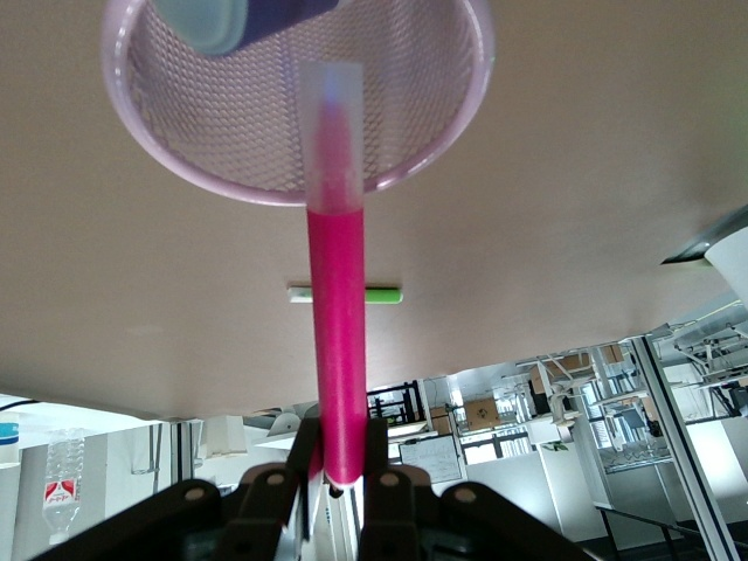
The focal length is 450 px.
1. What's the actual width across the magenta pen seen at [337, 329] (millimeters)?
About 15 millimetres.
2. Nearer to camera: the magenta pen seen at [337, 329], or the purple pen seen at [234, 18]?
The purple pen.
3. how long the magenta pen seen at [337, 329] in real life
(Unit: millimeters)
About 124 millimetres.
